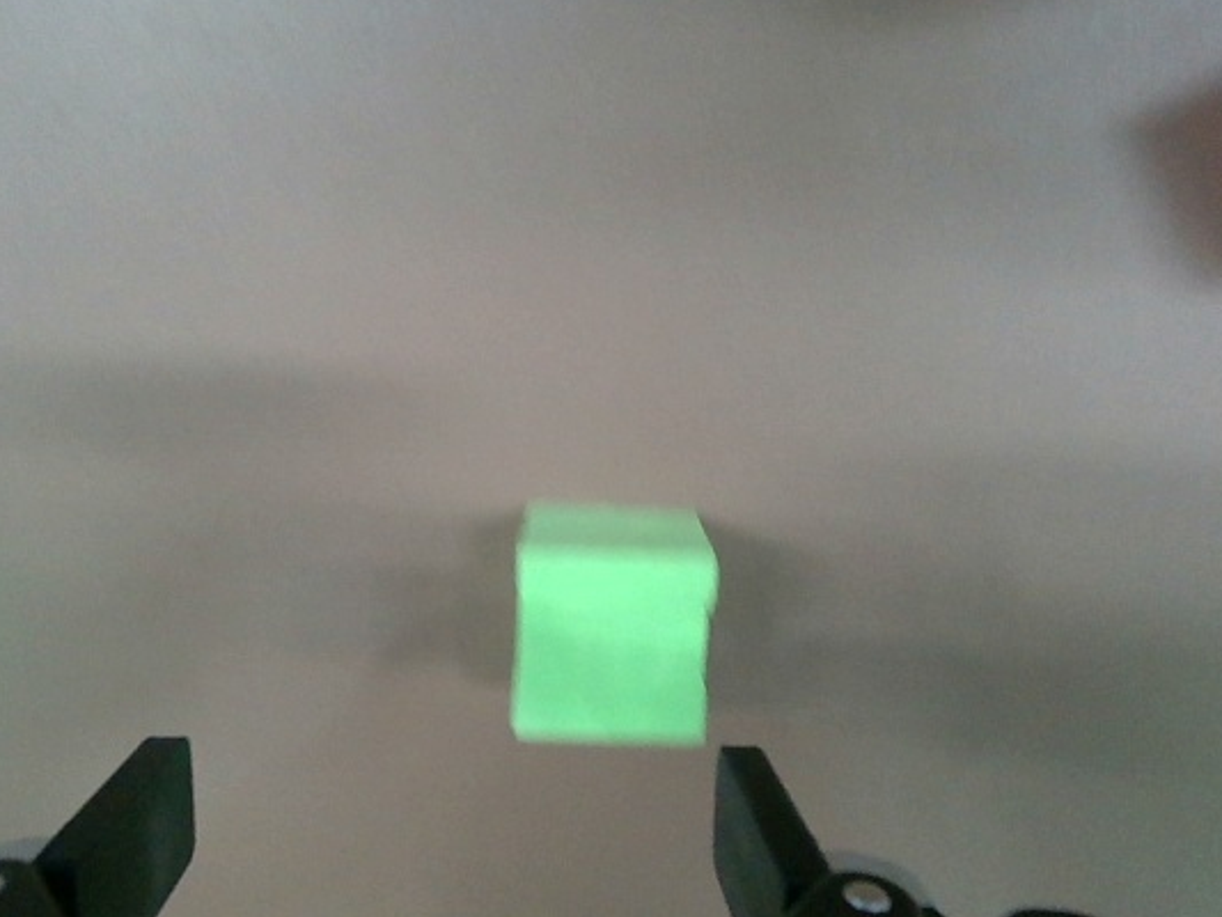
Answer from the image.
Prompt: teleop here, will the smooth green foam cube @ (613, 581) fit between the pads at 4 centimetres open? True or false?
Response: false

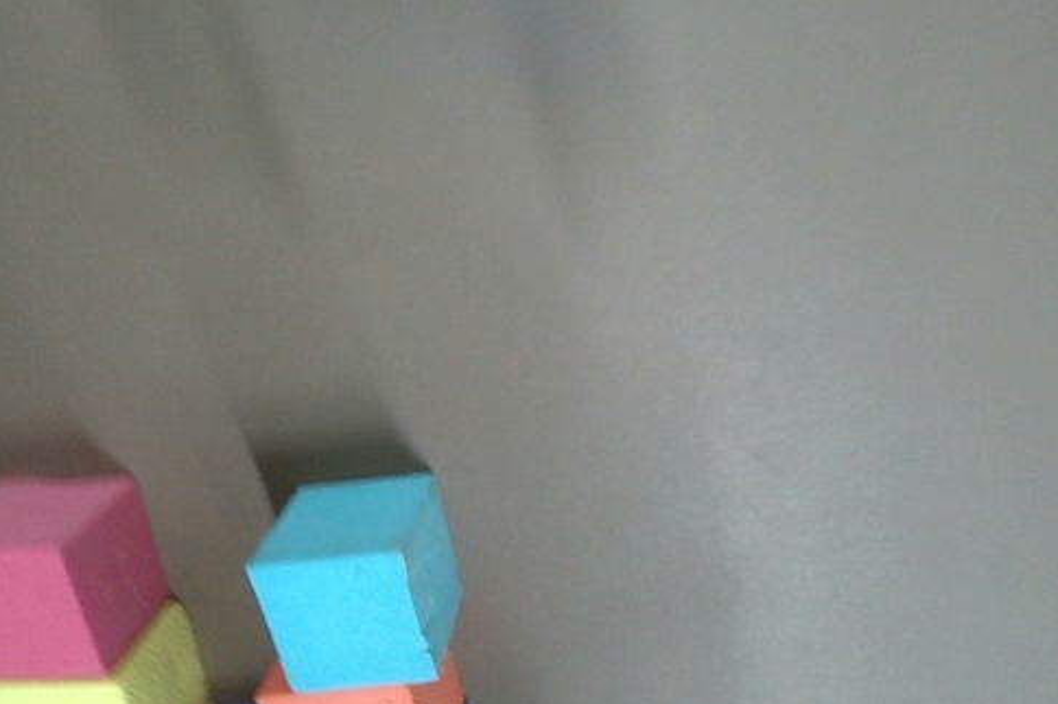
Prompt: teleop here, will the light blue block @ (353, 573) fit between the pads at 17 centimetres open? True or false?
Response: true

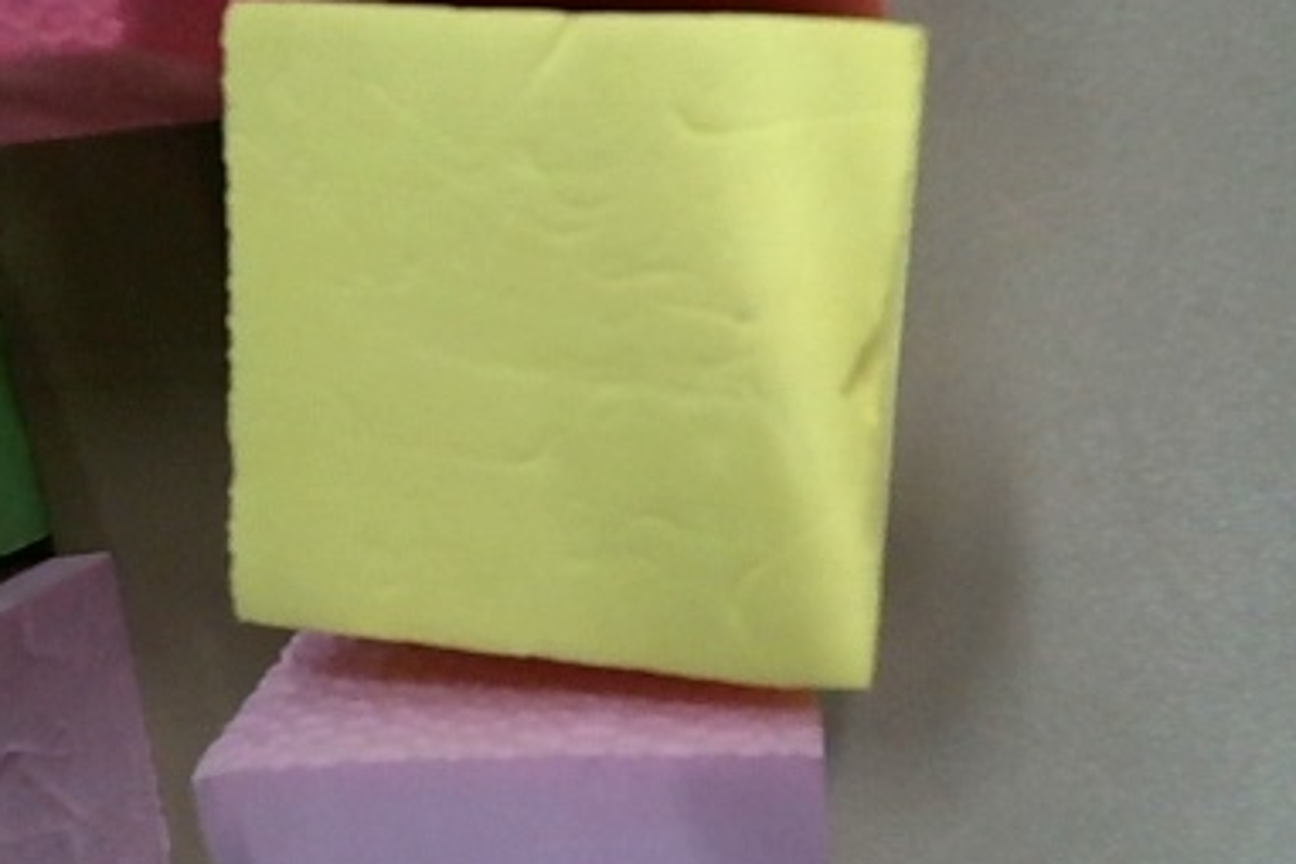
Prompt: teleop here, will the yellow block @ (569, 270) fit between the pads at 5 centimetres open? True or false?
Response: false

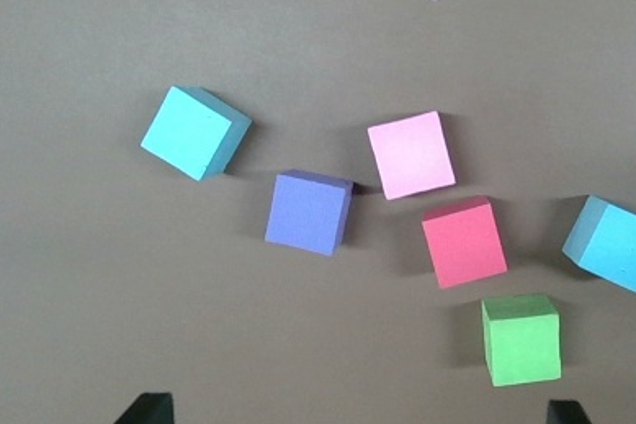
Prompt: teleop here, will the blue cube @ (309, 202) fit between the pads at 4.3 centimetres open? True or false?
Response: false

